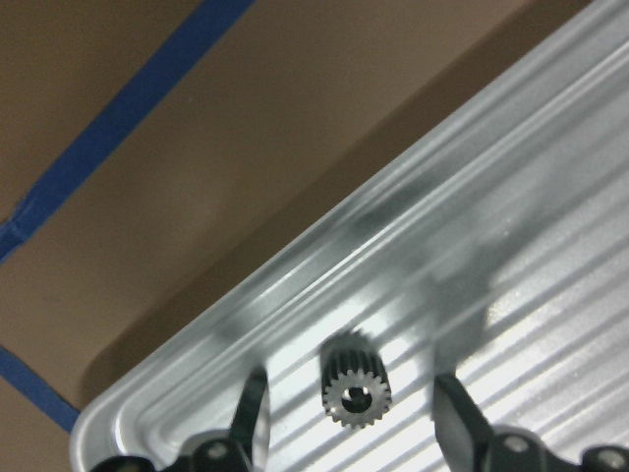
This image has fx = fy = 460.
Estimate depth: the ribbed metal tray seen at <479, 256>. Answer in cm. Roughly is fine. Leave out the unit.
14
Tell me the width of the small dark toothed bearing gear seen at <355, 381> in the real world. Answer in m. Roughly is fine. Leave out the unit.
0.02
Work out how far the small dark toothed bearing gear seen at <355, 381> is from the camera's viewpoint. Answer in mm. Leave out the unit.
139
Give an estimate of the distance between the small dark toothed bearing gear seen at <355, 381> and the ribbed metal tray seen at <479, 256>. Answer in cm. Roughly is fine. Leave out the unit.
5
